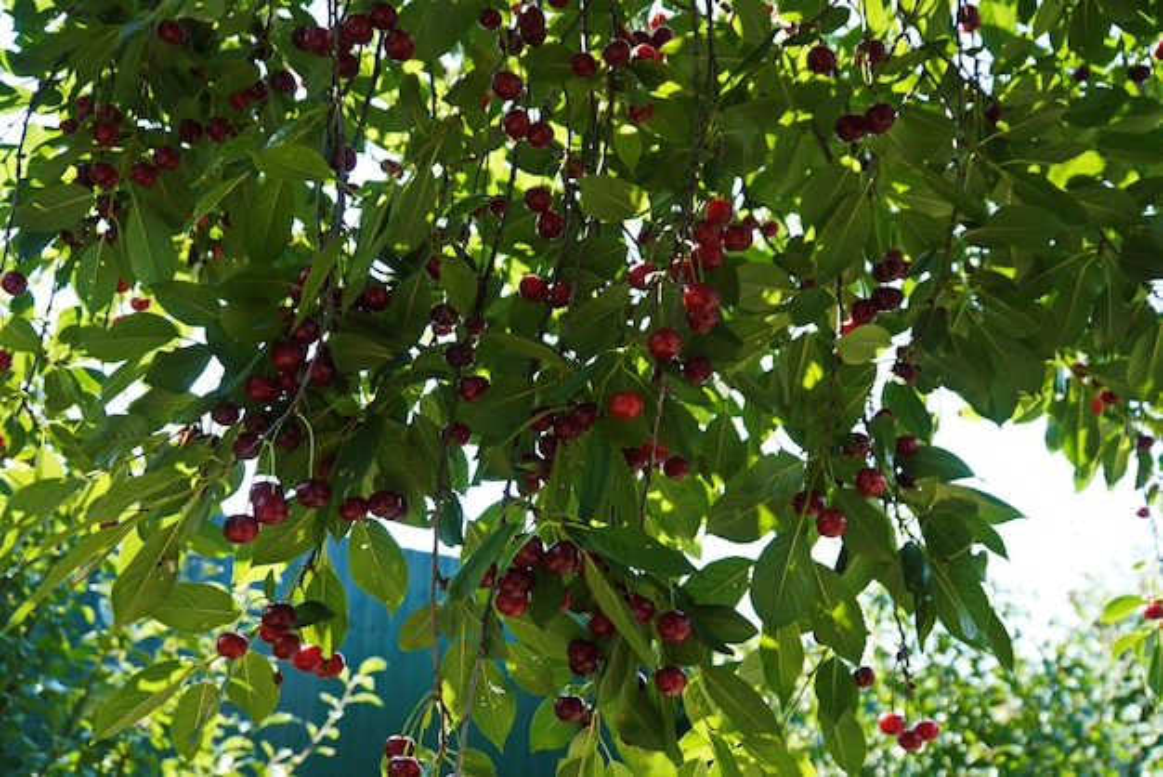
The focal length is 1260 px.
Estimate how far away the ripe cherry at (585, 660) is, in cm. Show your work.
Edge pixels: (583, 638), (583, 677)
True size: about 3.1 cm
Size in pixels = 677 - 638 = 39 px
Depth = focal length * true size / size in pixels = 1260 * 3.1 / 39 = 100.2 cm
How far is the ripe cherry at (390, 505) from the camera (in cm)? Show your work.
Edge pixels: (367, 505), (407, 505)
True size: about 3.4 cm
Size in pixels = 407 - 367 = 40 px
Depth = focal length * true size / size in pixels = 1260 * 3.4 / 40 = 107.1 cm
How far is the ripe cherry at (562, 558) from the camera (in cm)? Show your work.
Edge pixels: (543, 559), (581, 559)
True size: about 2.9 cm
Size in pixels = 581 - 543 = 38 px
Depth = focal length * true size / size in pixels = 1260 * 2.9 / 38 = 96.2 cm
